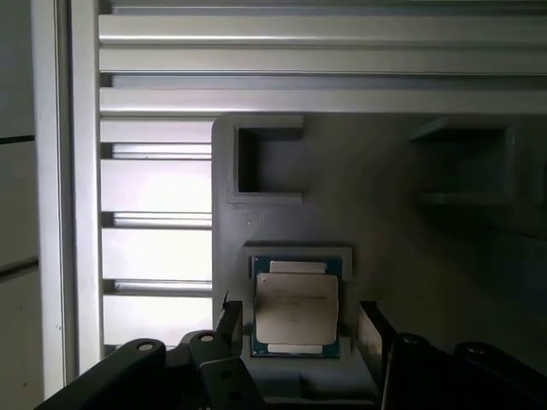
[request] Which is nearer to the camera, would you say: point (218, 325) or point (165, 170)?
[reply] point (218, 325)
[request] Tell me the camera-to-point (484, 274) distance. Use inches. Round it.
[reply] 7 inches
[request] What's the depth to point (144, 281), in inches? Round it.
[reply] 8 inches
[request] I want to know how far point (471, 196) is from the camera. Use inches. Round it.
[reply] 6 inches
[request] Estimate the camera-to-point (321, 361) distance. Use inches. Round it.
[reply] 7 inches
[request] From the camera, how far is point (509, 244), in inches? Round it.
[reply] 6 inches
